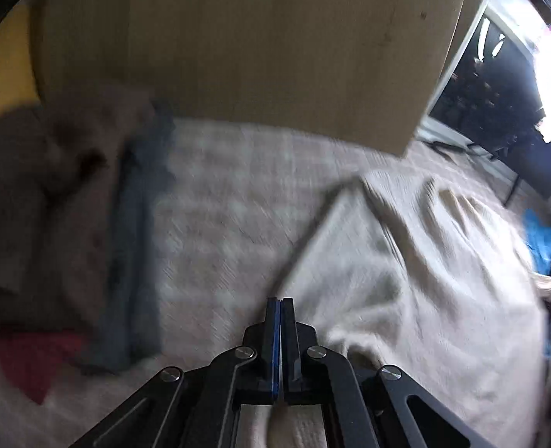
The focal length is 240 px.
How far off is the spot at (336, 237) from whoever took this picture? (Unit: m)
0.171 m
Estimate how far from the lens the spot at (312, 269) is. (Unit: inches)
6.0 in
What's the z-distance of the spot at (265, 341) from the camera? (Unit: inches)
3.2 in
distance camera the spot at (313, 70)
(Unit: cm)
18.4 cm
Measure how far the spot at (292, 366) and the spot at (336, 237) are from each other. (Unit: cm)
11.4 cm
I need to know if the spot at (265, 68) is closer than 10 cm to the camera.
No
